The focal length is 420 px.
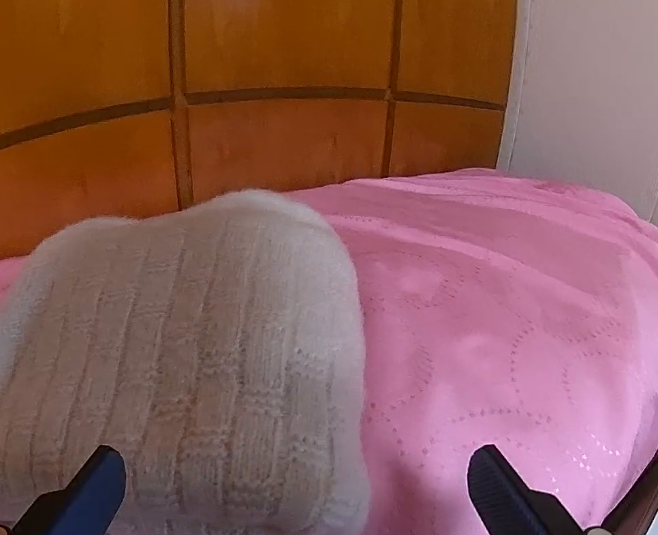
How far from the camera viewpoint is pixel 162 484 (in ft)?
0.459

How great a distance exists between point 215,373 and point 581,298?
39.6 centimetres

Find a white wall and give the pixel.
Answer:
(635,48)

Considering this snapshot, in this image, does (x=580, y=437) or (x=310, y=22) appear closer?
(x=580, y=437)

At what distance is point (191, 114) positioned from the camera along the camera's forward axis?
55.6cm

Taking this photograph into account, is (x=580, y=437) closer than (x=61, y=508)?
No

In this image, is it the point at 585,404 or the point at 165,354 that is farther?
the point at 585,404

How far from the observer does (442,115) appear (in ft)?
2.649

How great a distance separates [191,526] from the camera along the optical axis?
0.470 feet

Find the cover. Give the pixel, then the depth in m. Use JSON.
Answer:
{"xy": [532, 322], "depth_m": 0.363}

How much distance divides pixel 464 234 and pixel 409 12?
44.4 cm

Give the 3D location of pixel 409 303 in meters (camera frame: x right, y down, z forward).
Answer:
(0.072, 0.031, 0.368)

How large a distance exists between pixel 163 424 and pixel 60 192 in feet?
1.586

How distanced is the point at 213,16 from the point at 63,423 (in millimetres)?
555

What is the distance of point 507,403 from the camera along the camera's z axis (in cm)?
27.5

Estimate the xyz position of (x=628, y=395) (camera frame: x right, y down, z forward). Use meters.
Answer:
(0.276, 0.102, 0.298)

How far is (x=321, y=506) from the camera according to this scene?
0.148 metres

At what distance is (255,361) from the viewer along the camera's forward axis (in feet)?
0.609

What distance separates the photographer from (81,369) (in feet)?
0.585
